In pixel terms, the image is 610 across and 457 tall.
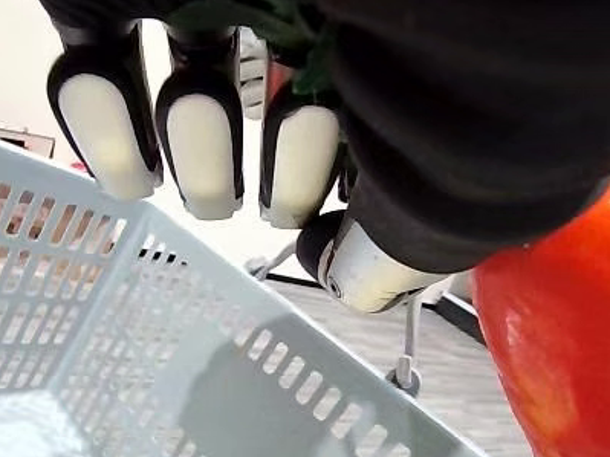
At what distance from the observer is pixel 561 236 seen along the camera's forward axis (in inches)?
3.62

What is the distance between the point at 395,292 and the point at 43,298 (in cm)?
28.9

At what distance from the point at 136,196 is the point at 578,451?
12.0 centimetres

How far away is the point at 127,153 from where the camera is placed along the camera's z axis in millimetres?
108

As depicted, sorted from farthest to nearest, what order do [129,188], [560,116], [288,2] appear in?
[129,188] → [288,2] → [560,116]

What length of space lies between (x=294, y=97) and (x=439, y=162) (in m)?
0.05

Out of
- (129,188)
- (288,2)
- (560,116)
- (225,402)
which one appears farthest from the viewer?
(225,402)

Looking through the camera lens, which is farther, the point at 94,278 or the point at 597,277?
the point at 94,278

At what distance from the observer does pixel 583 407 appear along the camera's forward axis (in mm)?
99

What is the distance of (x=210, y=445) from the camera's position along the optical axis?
0.27 metres

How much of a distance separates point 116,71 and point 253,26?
0.03 meters

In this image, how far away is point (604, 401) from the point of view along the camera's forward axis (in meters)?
0.10

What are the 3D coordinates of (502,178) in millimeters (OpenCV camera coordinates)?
(24, -6, 61)

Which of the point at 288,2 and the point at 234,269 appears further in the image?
the point at 234,269

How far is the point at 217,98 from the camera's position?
0.10 meters

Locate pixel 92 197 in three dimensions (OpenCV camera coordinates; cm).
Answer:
(-14.1, -2.0, 29.9)

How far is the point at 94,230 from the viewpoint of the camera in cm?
31.5

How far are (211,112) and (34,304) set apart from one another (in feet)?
0.89

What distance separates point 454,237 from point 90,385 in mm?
328

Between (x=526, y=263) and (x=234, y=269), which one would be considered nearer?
(x=526, y=263)

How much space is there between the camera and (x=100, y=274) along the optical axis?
32.6 centimetres

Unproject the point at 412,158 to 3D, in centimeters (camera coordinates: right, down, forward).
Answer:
(1.4, -0.9, 6.6)

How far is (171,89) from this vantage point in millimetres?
102
